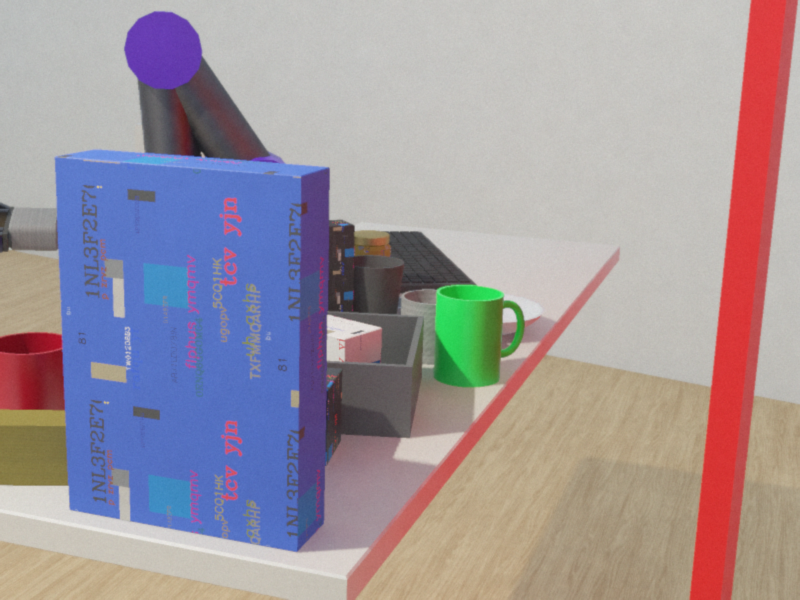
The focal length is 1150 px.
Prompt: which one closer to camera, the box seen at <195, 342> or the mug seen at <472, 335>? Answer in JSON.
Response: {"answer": "box"}

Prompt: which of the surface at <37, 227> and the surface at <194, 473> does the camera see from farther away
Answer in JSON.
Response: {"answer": "surface at <37, 227>"}

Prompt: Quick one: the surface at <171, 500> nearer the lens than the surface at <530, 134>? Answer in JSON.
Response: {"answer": true}

